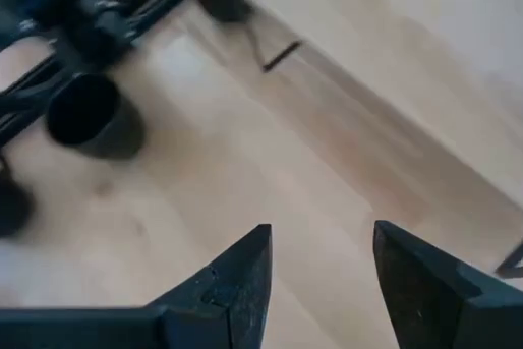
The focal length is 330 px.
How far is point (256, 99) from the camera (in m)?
0.478
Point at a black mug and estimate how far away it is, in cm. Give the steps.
Location: (83, 128)
Edges: (84, 152), (112, 81)
Size in pixels = √((112 - 84)² + (152 - 81)²) = 76 px
Real size ≈ 10.2 cm
Distance from the camera = focal length × real size / size in pixels = 330 × 10.2 / 76 = 44.3 cm
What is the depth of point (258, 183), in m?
0.435
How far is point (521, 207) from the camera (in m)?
0.235
